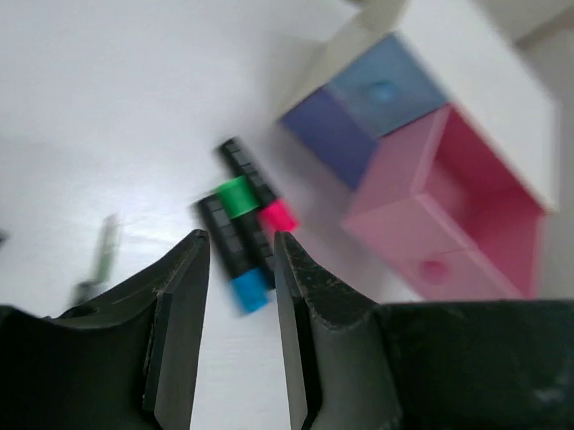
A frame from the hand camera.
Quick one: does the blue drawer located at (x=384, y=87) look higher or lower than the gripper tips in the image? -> higher
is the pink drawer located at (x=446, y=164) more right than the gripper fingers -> yes
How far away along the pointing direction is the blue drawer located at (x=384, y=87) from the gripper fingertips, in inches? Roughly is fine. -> 8in
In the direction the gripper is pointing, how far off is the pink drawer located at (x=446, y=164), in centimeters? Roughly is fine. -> 20cm
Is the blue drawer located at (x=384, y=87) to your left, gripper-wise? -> no
